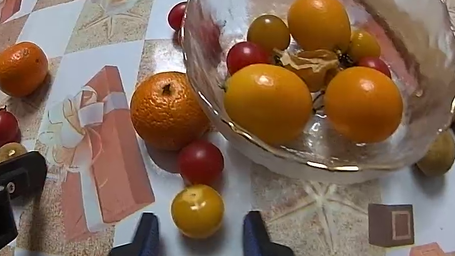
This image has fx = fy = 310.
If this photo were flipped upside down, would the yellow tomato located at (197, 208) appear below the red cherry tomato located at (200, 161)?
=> no
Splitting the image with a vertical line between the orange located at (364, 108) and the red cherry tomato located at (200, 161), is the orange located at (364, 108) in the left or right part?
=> right
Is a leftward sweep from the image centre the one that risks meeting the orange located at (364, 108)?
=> no
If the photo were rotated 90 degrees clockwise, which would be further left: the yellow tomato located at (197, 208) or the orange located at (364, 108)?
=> the yellow tomato
